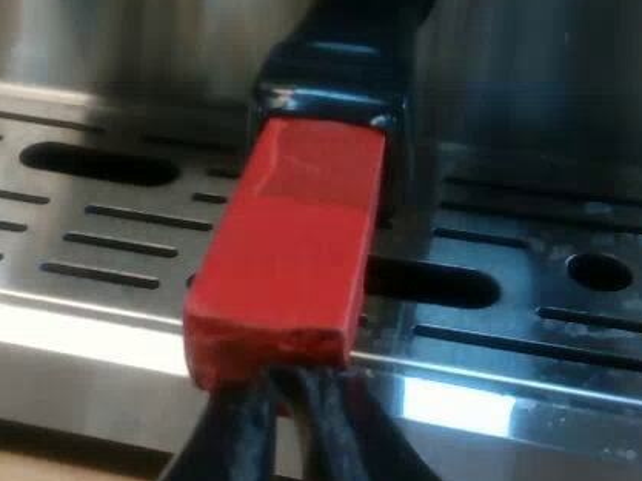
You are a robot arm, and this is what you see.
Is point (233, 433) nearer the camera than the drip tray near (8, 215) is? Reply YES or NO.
YES
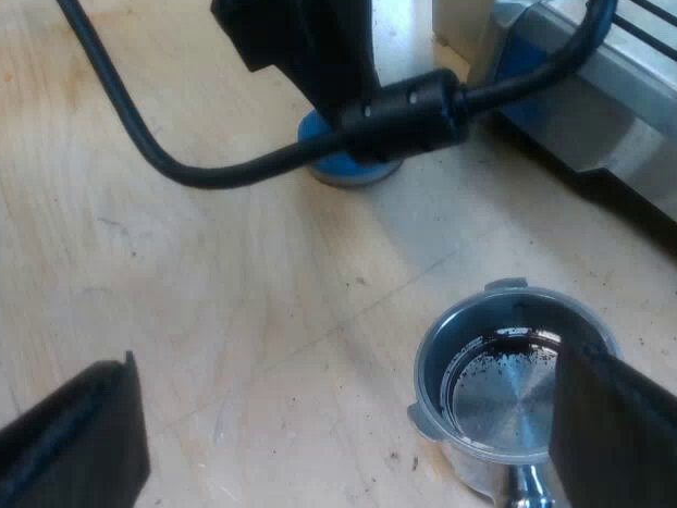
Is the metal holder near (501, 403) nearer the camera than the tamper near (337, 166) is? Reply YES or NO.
YES
